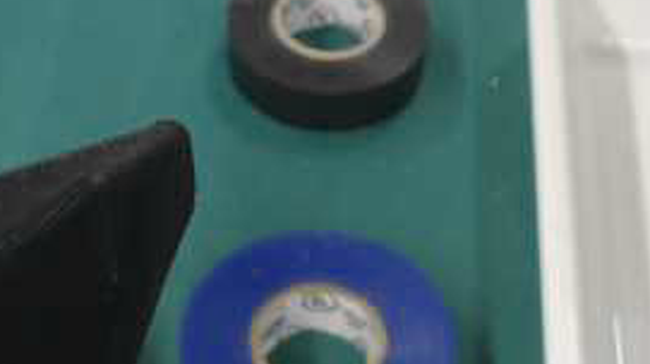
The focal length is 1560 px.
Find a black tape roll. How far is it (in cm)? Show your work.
Position in the image: (325, 27)
Edge pixels: (229, 41), (428, 41)
Size in pixels = 428 - 229 = 199 px
Real size: about 6.3 cm
Depth = focal length * real size / size in pixels = 1560 * 6.3 / 199 = 49.4 cm
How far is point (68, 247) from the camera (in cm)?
12.1
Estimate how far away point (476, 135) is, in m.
0.497
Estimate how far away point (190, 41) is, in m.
0.510
